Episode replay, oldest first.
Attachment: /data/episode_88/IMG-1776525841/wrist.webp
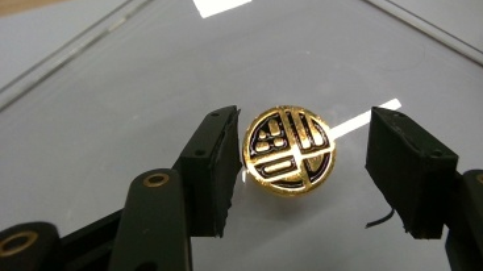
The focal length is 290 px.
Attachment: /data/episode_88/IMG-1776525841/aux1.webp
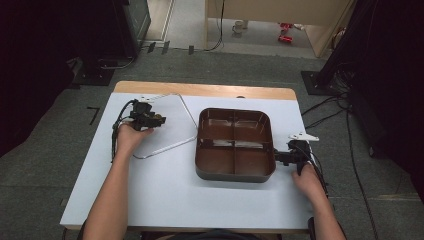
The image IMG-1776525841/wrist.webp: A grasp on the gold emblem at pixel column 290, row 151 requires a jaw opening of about 0.03 m.
